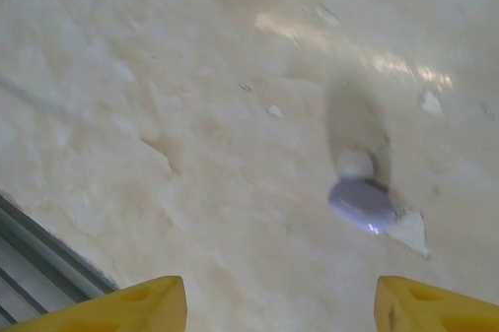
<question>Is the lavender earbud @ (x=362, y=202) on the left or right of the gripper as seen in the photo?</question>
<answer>right</answer>
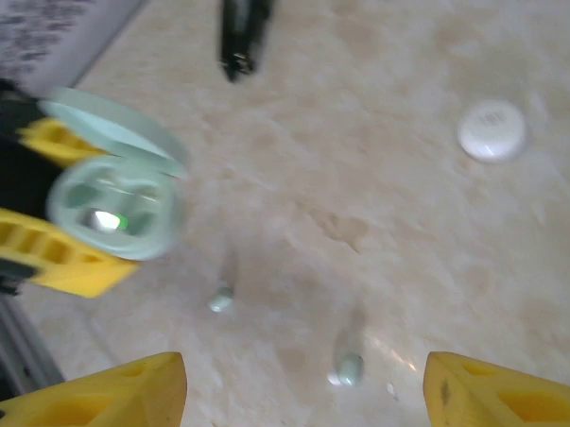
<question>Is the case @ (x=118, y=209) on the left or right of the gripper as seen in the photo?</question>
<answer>left</answer>
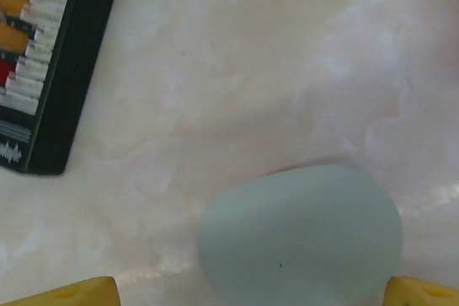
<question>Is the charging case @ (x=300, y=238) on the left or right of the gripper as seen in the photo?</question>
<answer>right</answer>
